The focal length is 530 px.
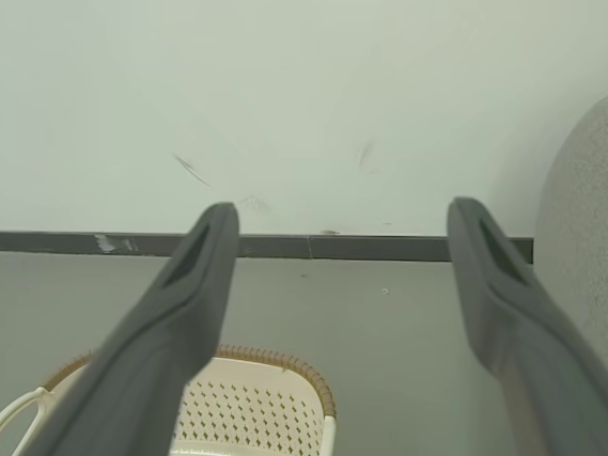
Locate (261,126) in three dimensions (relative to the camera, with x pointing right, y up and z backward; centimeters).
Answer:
(-5.2, 12.6, -65.1)

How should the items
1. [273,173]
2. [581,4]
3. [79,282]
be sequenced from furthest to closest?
[79,282] > [273,173] > [581,4]

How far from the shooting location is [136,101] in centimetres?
66.7

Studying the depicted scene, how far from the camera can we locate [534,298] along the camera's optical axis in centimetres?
8.0

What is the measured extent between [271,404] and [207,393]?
0.067 meters

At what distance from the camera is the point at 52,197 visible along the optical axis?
0.820m

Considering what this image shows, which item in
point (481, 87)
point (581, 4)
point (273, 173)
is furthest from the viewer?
point (273, 173)

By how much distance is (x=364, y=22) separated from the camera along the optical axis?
53.5 centimetres

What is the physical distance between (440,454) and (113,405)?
543 mm

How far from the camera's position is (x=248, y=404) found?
0.516 metres

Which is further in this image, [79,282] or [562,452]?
[79,282]

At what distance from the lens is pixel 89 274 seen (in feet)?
2.783

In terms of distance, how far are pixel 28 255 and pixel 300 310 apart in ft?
1.683

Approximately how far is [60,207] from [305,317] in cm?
43.2

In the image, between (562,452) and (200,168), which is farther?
(200,168)

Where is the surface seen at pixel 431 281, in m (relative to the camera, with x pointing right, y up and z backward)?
(0.173, -0.072, -0.713)

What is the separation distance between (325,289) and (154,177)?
0.943 feet

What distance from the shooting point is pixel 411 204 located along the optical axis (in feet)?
2.225

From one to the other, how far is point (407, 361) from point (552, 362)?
58.3 centimetres

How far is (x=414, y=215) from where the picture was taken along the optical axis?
68.9cm

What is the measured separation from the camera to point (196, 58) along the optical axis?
1.995ft

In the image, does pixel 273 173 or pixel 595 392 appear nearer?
pixel 595 392

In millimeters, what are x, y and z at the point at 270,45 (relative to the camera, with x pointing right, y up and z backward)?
(-36, 203, -575)
